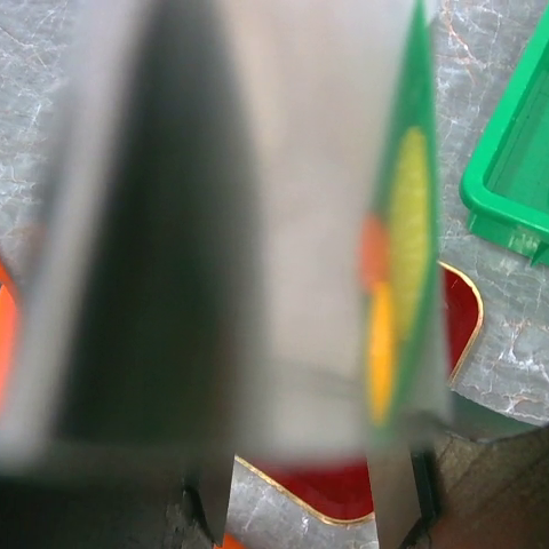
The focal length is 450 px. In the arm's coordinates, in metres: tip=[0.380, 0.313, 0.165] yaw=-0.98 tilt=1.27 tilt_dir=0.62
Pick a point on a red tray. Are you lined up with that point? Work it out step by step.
Red tray: pixel (334, 494)
Going straight down, the gripper lands at: (323, 397)
Offset right in the image ≈ 0.005 m
Offset up in the image ≈ -0.055 m
Image right, in the arm's axes = (cos(yaw), sin(yaw)) = (cos(-0.98), sin(-0.98)) = (0.557, -0.830)
Image up, in the arm's axes = (-sin(yaw), cos(yaw)) = (0.830, 0.557)
Move = offset right × image right + offset up × image up = 0.005 × (0.557, -0.830) + (-0.055) × (0.830, 0.557) = (-0.043, -0.035) m
New position = tip + move = (0.380, 0.313) + (-0.043, -0.035) = (0.337, 0.278) m
Length of the move = √((-0.043)² + (-0.035)²) = 0.055 m
Lined up (within 0.02 m)? 0.055 ≥ 0.02, so no
